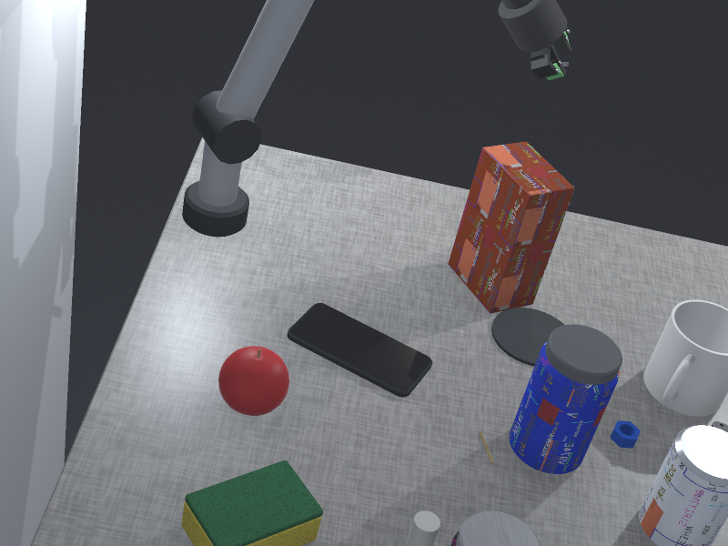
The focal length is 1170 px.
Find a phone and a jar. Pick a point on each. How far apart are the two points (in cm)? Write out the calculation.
Phone: at (360, 349), depth ≈ 124.2 cm
Jar: at (565, 399), depth ≈ 109.5 cm
Difference in the image plane ≈ 19.6 cm
Depth difference = 124.2 - 109.5 = 14.7 cm
Straight-line distance = √(difference in the image plane² + depth difference²) = √(19.6² + 14.7²) = 24.5 cm
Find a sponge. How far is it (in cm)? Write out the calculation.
Location: (254, 510)
Edge pixels: (190, 538), (312, 496)
Span in the image = √((312 - 190)² + (538 - 496)²) = 129 px
Real span ≈ 11.1 cm
Depth = focal length · real span / span in the image = 1170 · 11.1 / 129 = 100.7 cm
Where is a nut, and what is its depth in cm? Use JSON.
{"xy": [625, 434], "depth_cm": 122.8}
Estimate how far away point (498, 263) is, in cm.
131.5
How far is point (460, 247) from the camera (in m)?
1.377
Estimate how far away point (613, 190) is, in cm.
332.7
